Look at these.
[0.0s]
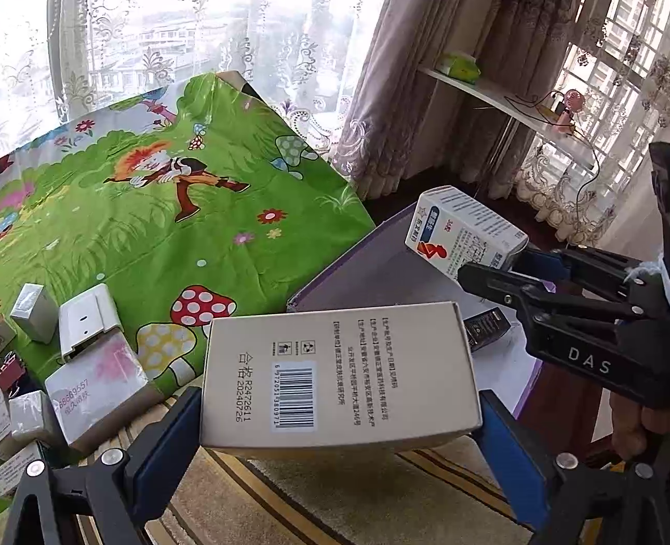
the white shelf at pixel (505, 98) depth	94.3 cm
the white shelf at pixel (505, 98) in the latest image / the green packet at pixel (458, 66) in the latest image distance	22.8 cm
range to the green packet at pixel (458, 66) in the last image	87.3 cm
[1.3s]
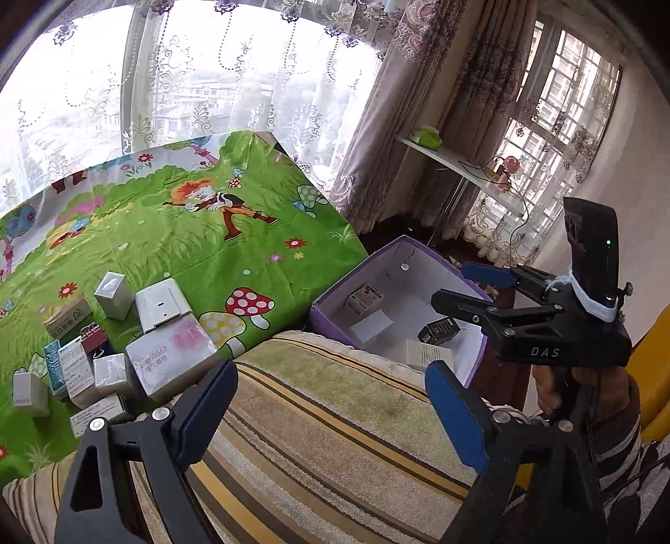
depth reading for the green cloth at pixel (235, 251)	38.0 cm
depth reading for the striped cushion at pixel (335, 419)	16.0 cm
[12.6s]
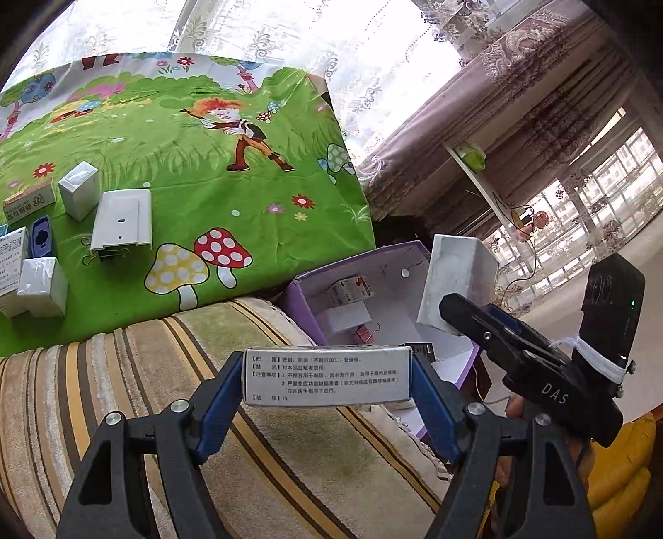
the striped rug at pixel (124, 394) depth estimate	9.6 cm
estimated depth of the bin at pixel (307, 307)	26.1 cm
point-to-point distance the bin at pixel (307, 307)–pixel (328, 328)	10.7 cm
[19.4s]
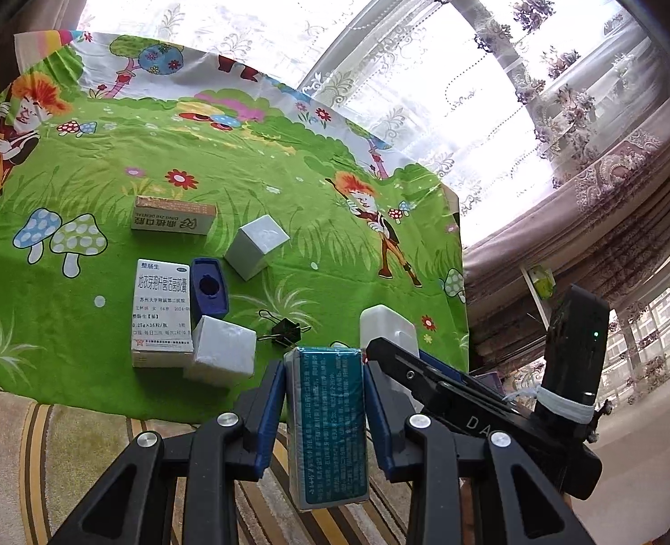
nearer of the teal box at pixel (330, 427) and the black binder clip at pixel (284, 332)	the teal box
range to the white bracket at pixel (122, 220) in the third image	16.9 cm
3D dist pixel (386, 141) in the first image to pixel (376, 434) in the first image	120.4 cm
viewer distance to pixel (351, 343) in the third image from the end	31.4 cm
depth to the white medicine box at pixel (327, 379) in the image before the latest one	9.8 cm
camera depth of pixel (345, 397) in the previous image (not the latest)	9.7 cm
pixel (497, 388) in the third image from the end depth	101.6 cm
